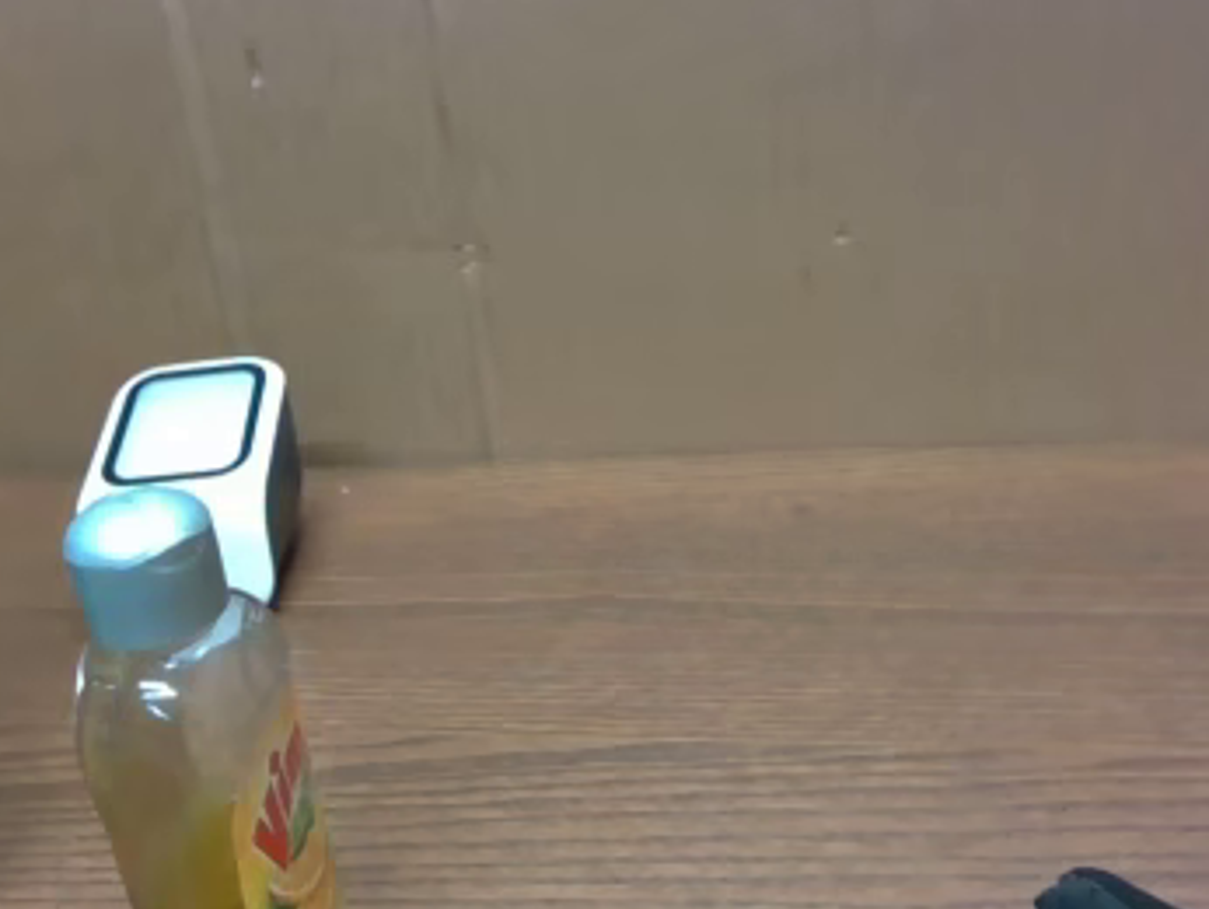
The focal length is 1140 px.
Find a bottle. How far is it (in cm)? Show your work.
Location: (190, 718)
Edges: (111, 837), (314, 783)
Size in pixels = √((314 - 111)² + (837 - 783)²) = 210 px
Actual size ≈ 4.6 cm
Depth = focal length × actual size / size in pixels = 1140 × 4.6 / 210 = 25.0 cm
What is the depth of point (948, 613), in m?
0.455
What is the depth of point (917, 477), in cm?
56.8
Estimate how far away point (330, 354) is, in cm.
65.4
